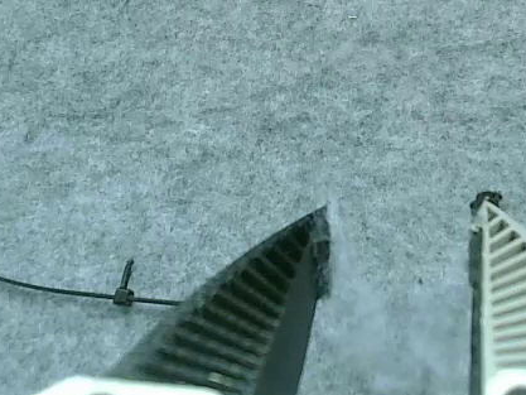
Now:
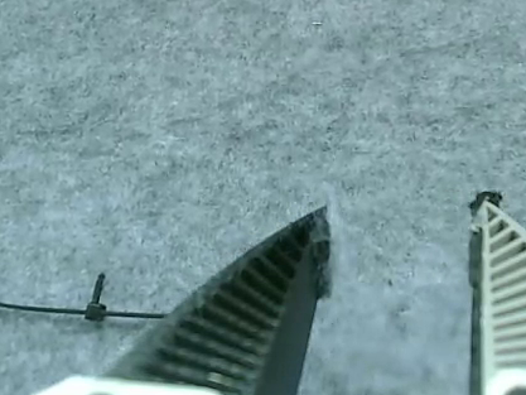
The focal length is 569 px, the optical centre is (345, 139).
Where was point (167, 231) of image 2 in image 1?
[196, 220]
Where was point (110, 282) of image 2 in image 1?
[138, 267]
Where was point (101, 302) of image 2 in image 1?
[129, 287]
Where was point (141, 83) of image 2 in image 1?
[174, 71]
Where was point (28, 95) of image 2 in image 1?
[60, 78]
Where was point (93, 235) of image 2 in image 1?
[123, 220]
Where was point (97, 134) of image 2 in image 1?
[129, 120]
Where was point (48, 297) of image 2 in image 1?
[76, 280]
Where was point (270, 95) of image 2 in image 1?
[303, 87]
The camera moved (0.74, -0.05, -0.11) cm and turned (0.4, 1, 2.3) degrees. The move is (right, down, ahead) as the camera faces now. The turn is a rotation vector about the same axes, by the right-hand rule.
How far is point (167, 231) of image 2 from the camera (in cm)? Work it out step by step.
Match in image 1: (196, 220)
Lens distortion: small
Without the rotation = (196, 220) rotated by (-0.4, -1, -2.3) degrees = (189, 231)
Disparity in x = 189 - 167 = 22 px
Pixels from centre = 189 - 345 = -156 px
Depth = (focal length * move right - pixels from centre * move ahead) / disparity = (569 * 0.74 - (-156) * (-0.11)) / 22 = (421.06 - 17.16) / 22 = 403.9 / 22 = 18.4 cm
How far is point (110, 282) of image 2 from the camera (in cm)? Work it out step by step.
Match in image 1: (138, 267)
Lens distortion: small
Without the rotation = (138, 267) rotated by (-0.4, -1, -2.3) degrees = (132, 280)
Disparity in x = 132 - 110 = 22 px
Pixels from centre = 132 - 345 = -213 px
Depth = (focal length * move right - pixels from centre * move ahead) / disparity = (569 * 0.74 - (-213) * (-0.11)) / 22 = (421.06 - 23.43) / 22 = 397.63 / 22 = 18.1 cm
